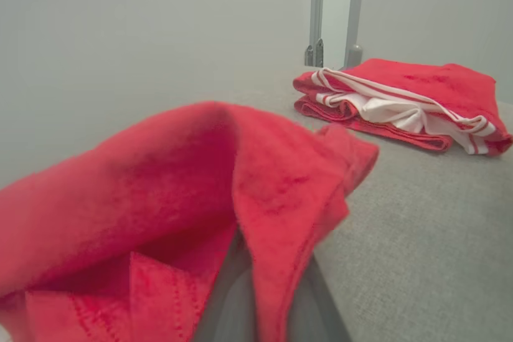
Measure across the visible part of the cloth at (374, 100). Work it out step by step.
True size: about 17.5 cm
Edge pixels: (304, 94), (497, 112)
Apparent size = sqrt((497 - 304)^2 + (112 - 94)^2) = 194 px
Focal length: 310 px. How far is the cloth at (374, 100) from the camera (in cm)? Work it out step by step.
Distance from the camera = focal length * true size / apparent size = 310 * 17.5 / 194 = 28.0 cm
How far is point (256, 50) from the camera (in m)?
0.81
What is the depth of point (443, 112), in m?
0.26
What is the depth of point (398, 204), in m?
0.22
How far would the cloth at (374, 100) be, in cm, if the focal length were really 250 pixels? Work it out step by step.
Distance from the camera = focal length * true size / apparent size = 250 * 17.5 / 194 = 22.6 cm
